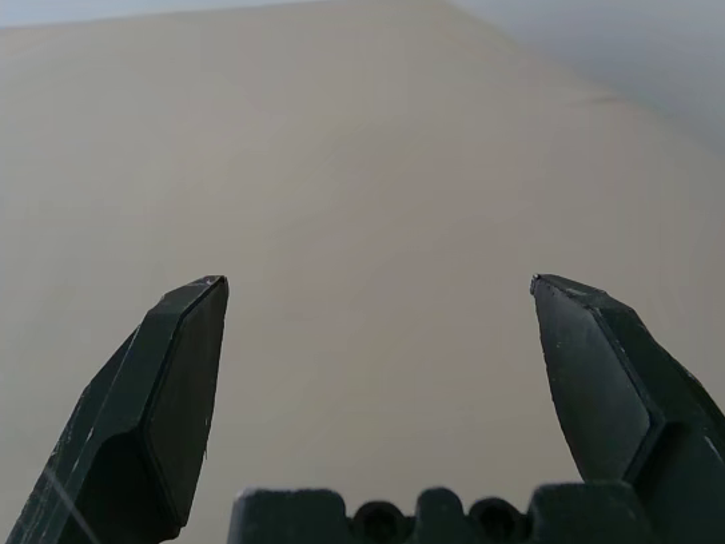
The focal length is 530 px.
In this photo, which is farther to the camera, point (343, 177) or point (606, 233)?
point (343, 177)

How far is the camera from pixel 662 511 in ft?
0.263

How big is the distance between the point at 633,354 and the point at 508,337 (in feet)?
0.419

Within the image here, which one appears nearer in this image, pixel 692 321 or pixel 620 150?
pixel 692 321

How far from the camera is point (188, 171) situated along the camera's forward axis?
36.2cm

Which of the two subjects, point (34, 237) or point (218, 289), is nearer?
point (218, 289)

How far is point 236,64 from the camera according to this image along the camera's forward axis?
552 mm

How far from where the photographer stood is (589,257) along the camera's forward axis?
255 millimetres

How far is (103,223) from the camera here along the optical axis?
1.006 ft

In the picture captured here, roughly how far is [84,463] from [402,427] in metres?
0.124

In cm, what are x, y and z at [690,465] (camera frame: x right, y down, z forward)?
(4.5, 2.7, 7.5)

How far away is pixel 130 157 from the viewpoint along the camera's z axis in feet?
1.263

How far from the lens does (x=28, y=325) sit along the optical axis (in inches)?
9.12

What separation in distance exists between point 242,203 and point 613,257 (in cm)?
20.6

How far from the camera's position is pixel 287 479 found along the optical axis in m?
0.165

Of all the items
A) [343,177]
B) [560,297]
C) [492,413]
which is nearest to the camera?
[560,297]

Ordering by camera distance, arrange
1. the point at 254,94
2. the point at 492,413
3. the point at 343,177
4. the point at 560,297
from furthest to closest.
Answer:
the point at 254,94, the point at 343,177, the point at 492,413, the point at 560,297

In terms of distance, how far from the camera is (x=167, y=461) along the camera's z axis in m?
0.082

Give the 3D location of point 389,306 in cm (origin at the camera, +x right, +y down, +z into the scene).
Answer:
(1.1, 1.5, 23.1)

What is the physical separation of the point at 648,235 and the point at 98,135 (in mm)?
400

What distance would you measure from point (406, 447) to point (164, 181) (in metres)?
0.262

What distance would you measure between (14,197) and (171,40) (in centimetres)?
32.3

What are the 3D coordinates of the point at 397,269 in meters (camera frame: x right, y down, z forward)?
(0.016, -0.001, 0.253)
